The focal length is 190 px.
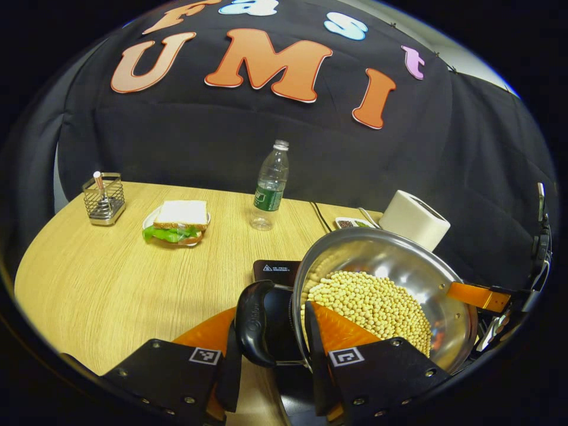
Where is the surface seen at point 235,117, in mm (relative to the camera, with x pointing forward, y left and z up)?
(489, 141, 328)

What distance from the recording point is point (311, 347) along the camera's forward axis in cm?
7.9

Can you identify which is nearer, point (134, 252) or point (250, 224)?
point (134, 252)

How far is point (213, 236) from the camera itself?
0.376 meters

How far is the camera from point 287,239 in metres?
0.425

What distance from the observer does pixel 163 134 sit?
474 millimetres

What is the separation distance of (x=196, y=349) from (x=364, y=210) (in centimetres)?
68.0

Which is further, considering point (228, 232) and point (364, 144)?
point (364, 144)

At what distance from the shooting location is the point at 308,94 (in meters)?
0.469

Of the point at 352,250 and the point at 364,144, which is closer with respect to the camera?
the point at 352,250

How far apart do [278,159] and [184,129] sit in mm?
367

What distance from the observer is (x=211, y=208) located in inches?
18.58

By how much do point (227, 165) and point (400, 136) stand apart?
638 millimetres

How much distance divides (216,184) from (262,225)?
27.9 cm

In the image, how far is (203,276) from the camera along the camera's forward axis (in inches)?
10.83

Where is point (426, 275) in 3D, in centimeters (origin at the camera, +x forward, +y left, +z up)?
(22.2, -22.9, -11.1)

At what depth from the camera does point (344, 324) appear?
0.326ft

